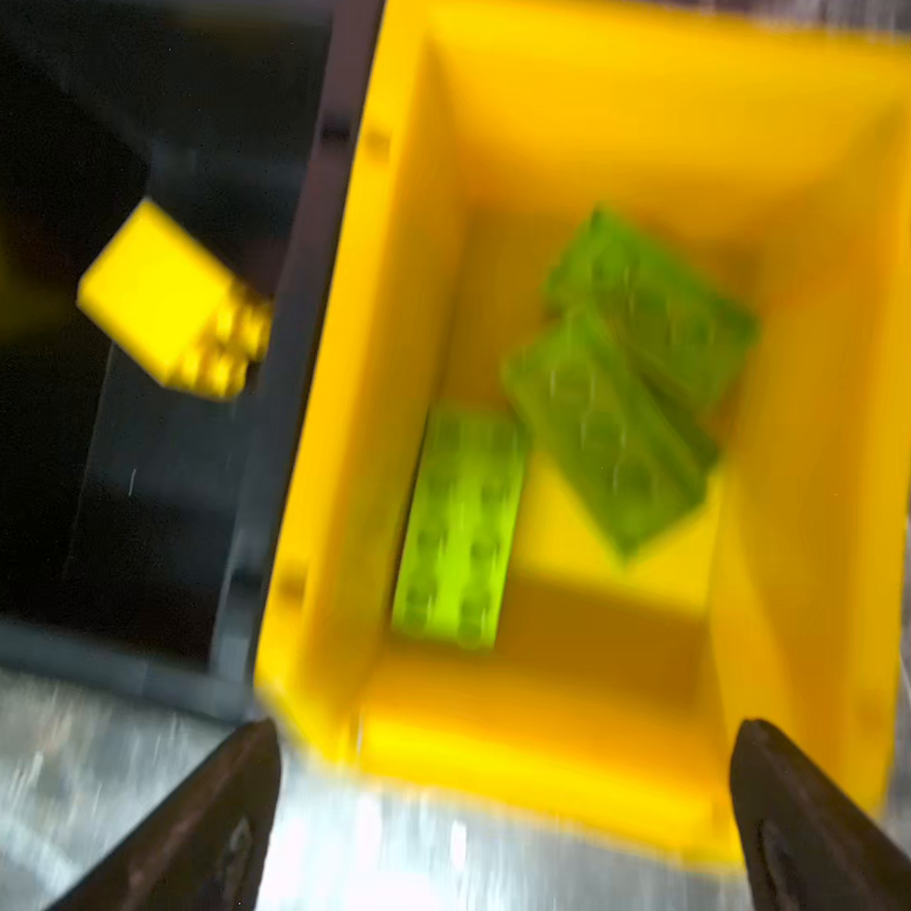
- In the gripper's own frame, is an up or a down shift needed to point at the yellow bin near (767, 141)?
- Up.
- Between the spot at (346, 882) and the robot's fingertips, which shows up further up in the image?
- The robot's fingertips.
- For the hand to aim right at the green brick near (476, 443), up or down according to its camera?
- Up.
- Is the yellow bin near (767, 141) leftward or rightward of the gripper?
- Right.
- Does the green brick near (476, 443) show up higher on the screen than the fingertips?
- Yes.
